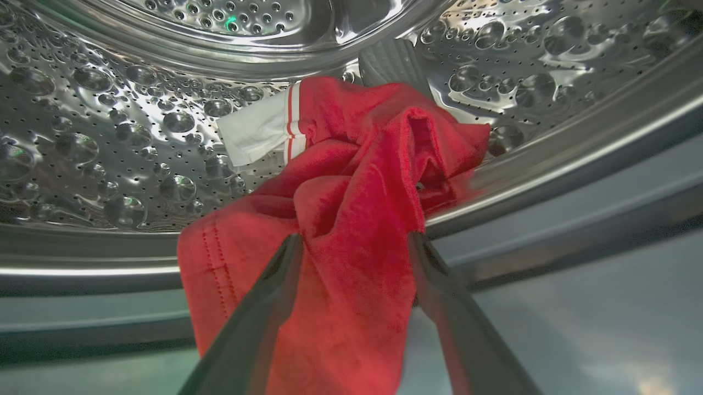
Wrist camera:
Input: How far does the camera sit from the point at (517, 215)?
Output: 94 millimetres.
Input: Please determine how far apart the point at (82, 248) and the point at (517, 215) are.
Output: 172 millimetres.
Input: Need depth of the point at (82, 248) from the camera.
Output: 108 millimetres.
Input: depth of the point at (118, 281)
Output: 106 millimetres.
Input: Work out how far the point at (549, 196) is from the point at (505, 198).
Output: 13 millimetres.
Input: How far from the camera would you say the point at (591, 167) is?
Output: 84 millimetres.
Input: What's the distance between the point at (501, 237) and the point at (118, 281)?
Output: 149 millimetres.
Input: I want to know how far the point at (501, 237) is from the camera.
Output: 96 millimetres.
